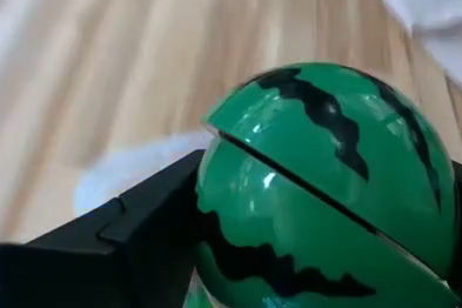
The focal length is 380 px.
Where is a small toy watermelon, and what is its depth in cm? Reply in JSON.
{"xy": [325, 187], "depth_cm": 6.6}
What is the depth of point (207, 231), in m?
0.072
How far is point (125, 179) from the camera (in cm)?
30.4
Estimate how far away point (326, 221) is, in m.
0.065
